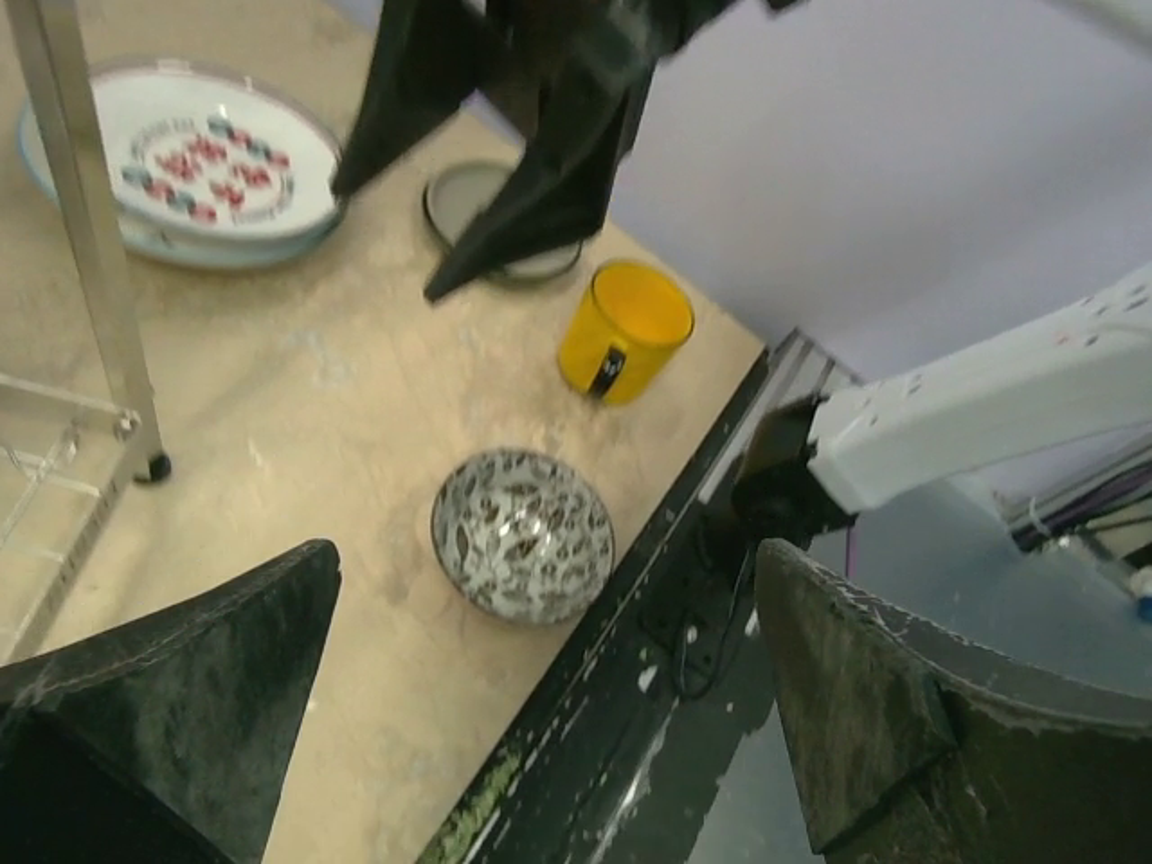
Question: Would pulling the rack at <74, 449> to the left bring it closer to the centre of the photo?
Answer: No

Question: Does the rack at <74, 449> appear somewhere other than left of the photo's centre?
Answer: No

